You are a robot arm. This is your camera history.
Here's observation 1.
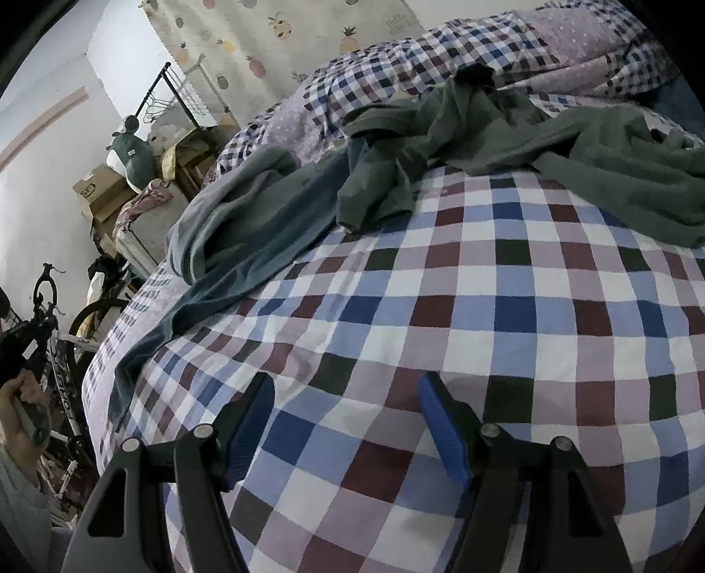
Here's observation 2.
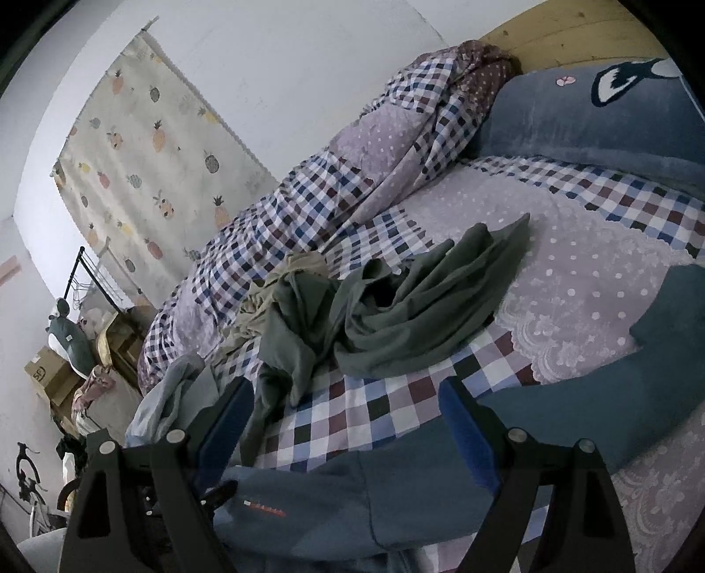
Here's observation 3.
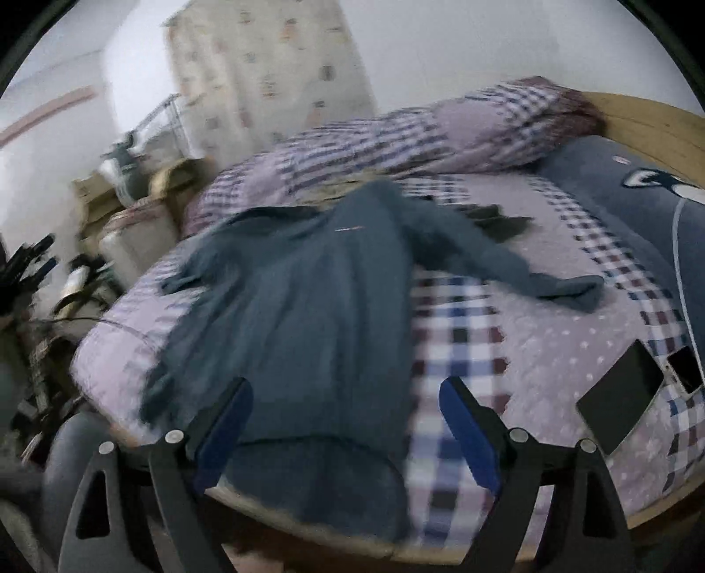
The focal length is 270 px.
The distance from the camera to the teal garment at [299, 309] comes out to 45cm.
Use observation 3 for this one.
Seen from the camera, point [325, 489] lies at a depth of 22cm.
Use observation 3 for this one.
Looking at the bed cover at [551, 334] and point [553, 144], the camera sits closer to the bed cover at [551, 334].
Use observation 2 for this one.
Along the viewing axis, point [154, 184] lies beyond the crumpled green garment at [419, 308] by 79cm.
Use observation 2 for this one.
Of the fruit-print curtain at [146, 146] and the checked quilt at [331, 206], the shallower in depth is the checked quilt.
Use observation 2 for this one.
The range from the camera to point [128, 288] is 131cm.
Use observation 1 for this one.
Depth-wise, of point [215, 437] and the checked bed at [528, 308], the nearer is point [215, 437].
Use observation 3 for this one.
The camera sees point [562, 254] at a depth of 40cm.
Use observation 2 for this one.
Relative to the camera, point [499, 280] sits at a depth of 27cm.
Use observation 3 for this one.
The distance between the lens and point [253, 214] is 71cm.
